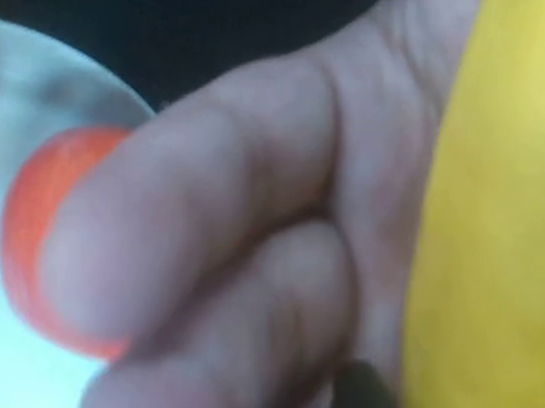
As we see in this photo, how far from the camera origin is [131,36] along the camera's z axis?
32.3 cm

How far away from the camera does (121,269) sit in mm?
97

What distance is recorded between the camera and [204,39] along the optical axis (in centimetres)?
33.6

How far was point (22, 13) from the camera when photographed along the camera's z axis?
30.5 cm

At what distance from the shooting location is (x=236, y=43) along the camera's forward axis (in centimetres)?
34.2

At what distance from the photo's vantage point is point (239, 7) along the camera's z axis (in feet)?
1.126

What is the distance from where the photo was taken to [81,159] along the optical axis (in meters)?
0.269

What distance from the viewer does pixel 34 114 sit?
0.295 meters

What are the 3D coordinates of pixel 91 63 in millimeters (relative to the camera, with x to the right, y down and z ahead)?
(-59, -45, 286)

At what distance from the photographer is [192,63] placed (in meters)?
0.334
